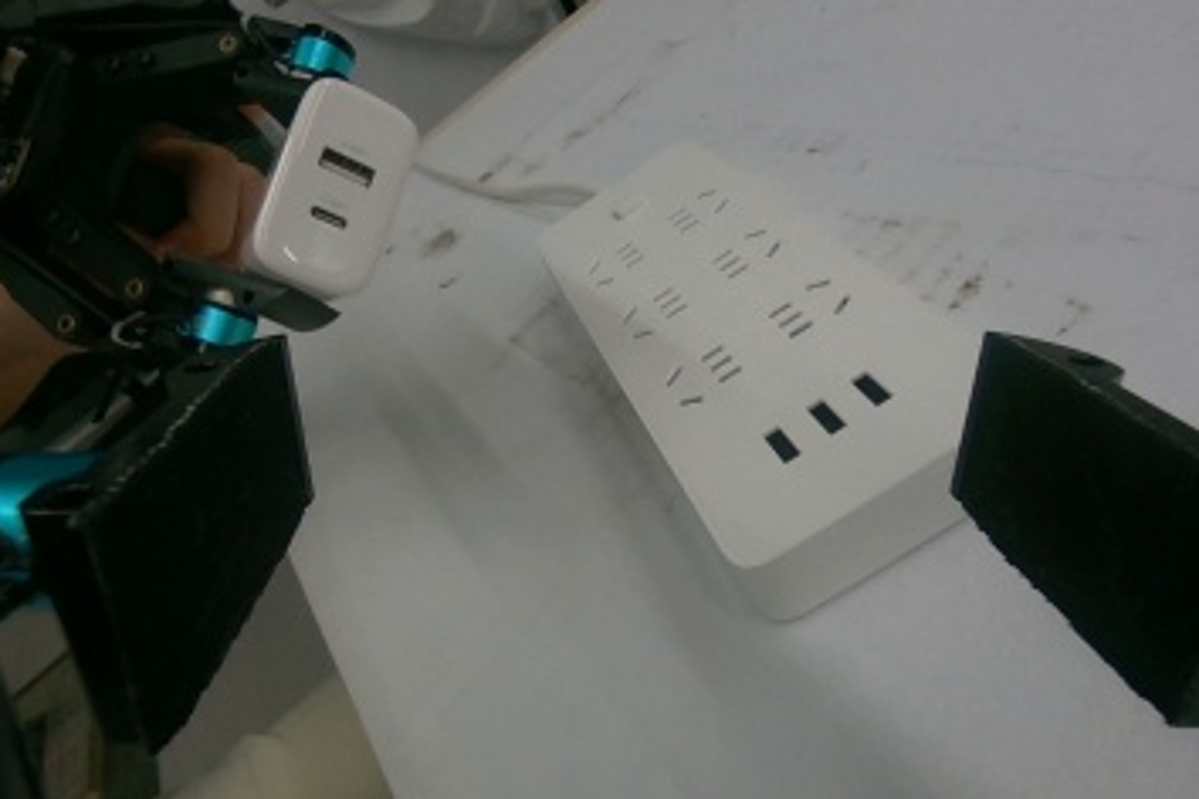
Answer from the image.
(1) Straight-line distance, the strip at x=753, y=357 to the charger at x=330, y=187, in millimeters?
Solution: It comes to 130 mm.
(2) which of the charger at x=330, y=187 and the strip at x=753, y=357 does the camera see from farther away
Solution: The strip, I'd say.
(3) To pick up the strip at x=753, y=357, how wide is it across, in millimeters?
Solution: It measures about 85 mm.
